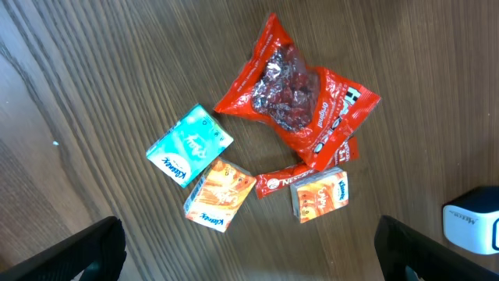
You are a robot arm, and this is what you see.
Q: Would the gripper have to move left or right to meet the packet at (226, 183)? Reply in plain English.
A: My answer: left.
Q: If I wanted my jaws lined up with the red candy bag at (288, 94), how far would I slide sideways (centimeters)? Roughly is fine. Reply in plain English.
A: About 4 centimetres to the right, I think.
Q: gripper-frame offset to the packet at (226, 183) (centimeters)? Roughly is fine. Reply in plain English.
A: Shift 3 centimetres to the left, 9 centimetres down and 16 centimetres forward.
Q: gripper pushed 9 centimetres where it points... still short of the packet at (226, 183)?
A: yes
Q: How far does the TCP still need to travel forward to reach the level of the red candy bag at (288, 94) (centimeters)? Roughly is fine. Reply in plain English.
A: 19 centimetres along the approach axis.
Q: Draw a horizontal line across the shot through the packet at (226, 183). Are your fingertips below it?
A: Yes.
